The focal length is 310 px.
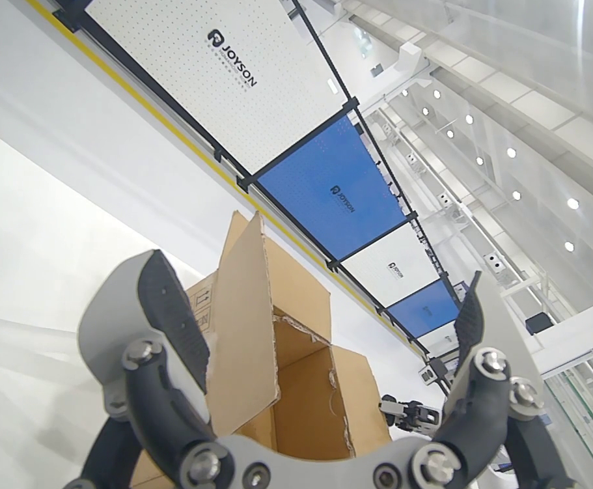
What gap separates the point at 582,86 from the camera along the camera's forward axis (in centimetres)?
441.9

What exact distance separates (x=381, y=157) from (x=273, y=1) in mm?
1550

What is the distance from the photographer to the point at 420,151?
7.173 metres

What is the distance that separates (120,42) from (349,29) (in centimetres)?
639.3

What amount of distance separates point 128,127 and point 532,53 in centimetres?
631.6

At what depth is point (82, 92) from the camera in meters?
1.715

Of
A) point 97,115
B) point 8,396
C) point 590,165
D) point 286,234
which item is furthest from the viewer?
point 590,165

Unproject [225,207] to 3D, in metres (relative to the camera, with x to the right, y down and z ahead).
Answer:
(-0.524, -0.275, 2.371)

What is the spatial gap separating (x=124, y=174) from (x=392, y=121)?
6.955 metres

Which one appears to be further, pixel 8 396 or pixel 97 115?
pixel 97 115

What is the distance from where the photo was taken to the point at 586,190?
4.849 m

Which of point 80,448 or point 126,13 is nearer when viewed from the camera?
point 80,448

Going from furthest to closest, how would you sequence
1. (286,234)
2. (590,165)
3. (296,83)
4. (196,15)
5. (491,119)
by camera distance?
(491,119), (590,165), (286,234), (296,83), (196,15)

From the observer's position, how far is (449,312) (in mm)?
4657

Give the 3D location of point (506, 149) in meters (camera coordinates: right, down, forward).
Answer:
(4.289, -1.967, 6.082)

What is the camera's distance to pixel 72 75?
5.641 feet

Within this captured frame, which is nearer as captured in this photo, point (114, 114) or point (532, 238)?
point (114, 114)

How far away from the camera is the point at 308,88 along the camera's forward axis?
8.049 feet

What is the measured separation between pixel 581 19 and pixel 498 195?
366.7 centimetres

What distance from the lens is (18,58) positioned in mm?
1456

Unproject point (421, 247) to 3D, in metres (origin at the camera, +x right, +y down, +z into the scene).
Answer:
(1.579, 0.039, 3.830)

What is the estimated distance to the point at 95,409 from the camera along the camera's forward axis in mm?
371

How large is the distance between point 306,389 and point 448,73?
26.367ft
